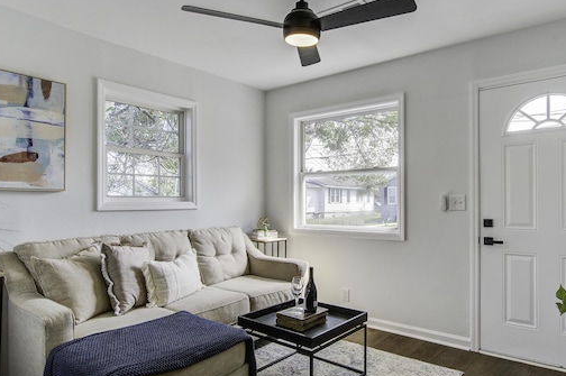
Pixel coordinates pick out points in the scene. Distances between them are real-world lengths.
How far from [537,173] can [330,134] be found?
2005mm

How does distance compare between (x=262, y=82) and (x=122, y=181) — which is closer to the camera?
(x=122, y=181)

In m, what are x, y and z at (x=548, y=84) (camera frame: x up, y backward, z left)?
(0.74, -2.73, -1.90)

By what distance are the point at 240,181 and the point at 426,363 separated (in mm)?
2542

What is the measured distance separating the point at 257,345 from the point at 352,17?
2.50m

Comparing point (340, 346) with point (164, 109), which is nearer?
point (340, 346)

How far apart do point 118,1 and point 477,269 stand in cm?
319

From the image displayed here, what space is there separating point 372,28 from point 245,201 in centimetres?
225

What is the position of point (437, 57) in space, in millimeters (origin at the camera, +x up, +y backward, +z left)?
(1099, -3293, -1306)

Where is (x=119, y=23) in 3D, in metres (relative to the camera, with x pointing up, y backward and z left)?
(1.18, -2.97, 1.16)

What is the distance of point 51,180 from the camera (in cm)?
294

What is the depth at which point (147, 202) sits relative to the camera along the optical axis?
355cm

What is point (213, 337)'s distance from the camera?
211cm

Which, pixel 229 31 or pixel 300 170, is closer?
pixel 229 31

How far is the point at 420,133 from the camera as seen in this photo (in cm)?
339

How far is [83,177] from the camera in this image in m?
3.15

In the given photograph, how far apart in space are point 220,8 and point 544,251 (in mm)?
2827

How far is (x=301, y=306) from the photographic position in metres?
2.65

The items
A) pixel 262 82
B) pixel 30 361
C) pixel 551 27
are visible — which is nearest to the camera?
pixel 30 361

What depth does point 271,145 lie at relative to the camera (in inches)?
181

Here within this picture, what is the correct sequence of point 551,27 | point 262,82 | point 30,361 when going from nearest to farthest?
point 30,361
point 551,27
point 262,82

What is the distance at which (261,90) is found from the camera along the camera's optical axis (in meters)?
4.62

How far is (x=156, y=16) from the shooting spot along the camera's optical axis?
2849 mm
